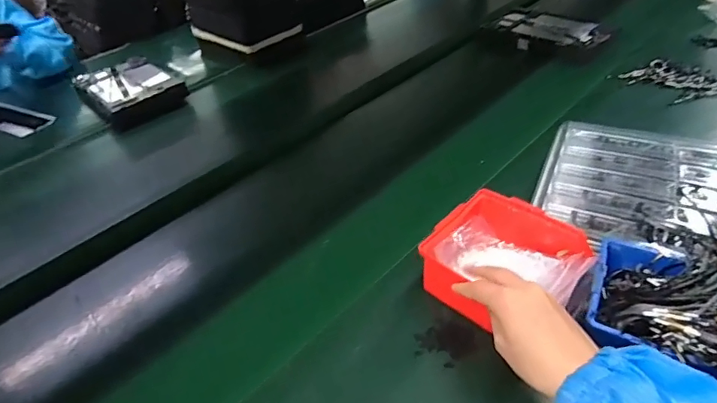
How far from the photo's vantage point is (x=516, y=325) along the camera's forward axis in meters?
0.35

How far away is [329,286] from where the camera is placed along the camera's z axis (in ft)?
1.79

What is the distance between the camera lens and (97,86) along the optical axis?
2.879ft

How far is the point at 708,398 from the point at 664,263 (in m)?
0.17

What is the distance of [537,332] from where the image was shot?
1.132 feet

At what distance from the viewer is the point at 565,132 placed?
62.2 centimetres

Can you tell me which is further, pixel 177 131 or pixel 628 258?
pixel 177 131

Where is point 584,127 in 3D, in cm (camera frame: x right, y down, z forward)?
(30.5, -10.0, 63.0)

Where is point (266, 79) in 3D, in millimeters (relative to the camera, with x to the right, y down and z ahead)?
(-203, -268, 1005)

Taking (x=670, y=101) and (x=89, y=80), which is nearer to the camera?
(x=670, y=101)

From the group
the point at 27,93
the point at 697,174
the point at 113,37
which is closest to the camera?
the point at 697,174

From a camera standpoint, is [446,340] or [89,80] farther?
[89,80]

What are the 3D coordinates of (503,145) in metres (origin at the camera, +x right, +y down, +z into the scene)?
(0.233, -0.090, 0.744)

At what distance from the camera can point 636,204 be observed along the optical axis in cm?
51.3

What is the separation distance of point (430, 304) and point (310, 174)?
38.3 centimetres

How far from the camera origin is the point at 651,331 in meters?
0.39

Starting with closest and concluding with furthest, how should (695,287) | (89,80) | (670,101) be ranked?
1. (695,287)
2. (670,101)
3. (89,80)

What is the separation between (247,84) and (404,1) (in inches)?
28.56

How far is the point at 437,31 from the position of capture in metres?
1.50

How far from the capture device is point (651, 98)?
724mm

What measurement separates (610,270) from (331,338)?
288mm

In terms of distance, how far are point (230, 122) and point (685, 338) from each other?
90.6 cm

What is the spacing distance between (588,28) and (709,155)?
42.9 cm
